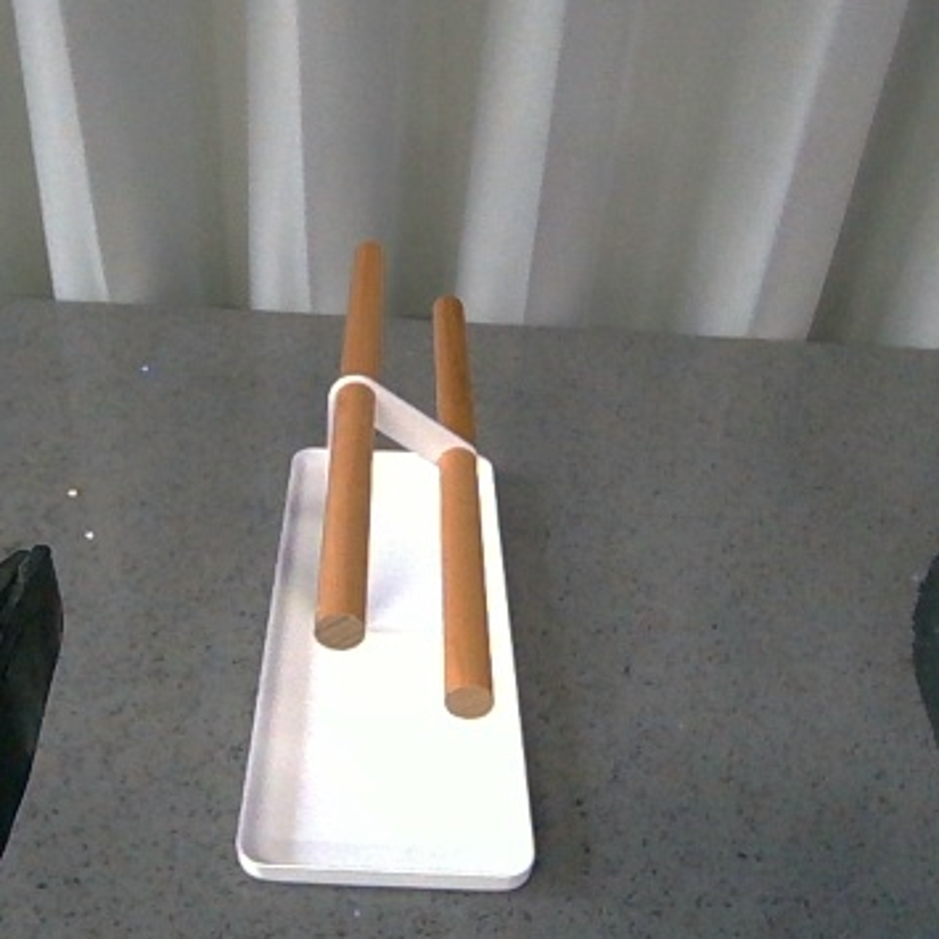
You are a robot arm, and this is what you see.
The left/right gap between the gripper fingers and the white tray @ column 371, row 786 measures 1.2 cm to the left.
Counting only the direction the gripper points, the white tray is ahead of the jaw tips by 18.6 cm.
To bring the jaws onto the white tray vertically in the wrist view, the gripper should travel 26.1 cm down.
